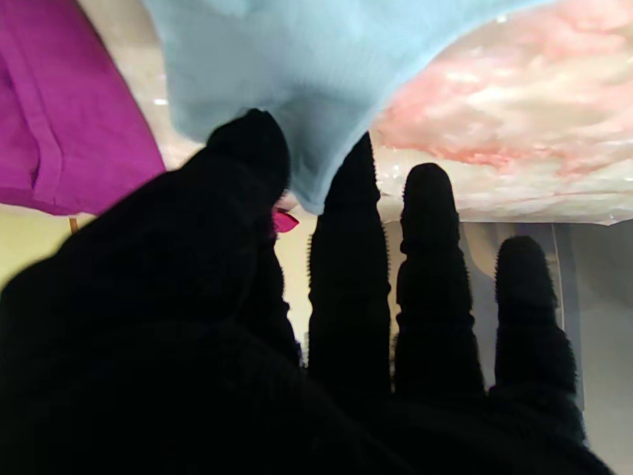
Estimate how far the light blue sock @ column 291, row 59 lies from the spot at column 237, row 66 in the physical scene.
1.6 centimetres
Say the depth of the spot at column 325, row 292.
10.9 centimetres
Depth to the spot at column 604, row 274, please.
48.3 centimetres
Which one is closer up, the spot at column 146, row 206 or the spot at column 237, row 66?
The spot at column 146, row 206
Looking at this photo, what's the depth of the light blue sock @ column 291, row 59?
9.8 centimetres
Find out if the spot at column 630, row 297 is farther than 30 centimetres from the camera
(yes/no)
Yes
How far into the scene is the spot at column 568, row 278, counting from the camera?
49.1 centimetres
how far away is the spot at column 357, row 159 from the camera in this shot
11.6 centimetres
